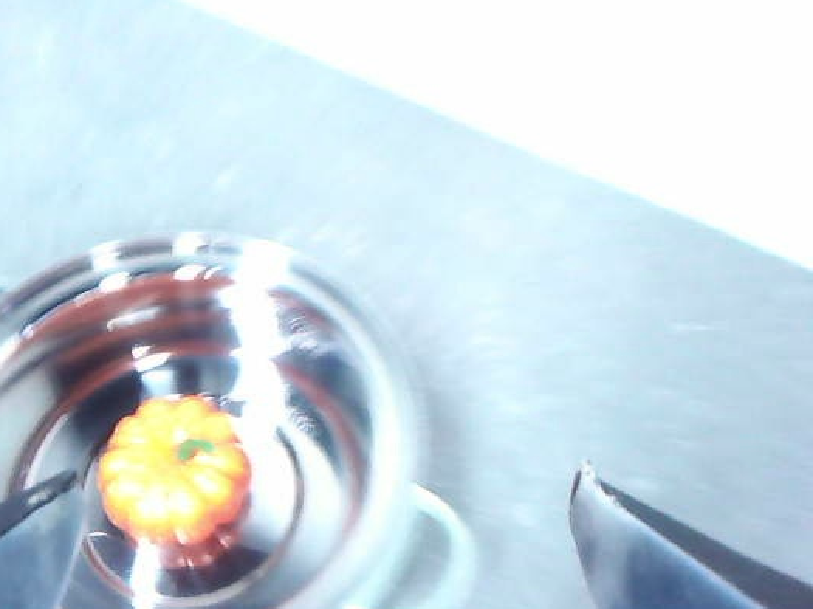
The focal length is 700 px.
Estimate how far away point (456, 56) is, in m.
0.642
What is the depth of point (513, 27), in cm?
59.5
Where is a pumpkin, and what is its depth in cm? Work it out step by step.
Pixel: (174, 470)
Endpoints: (132, 538), (227, 414)
Apparent size = √((227 - 132)² + (538 - 414)²) = 156 px
Physical size ≈ 7.8 cm
Distance from the camera = focal length × physical size / apparent size = 700 × 7.8 / 156 = 35.0 cm
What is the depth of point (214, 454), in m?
0.360
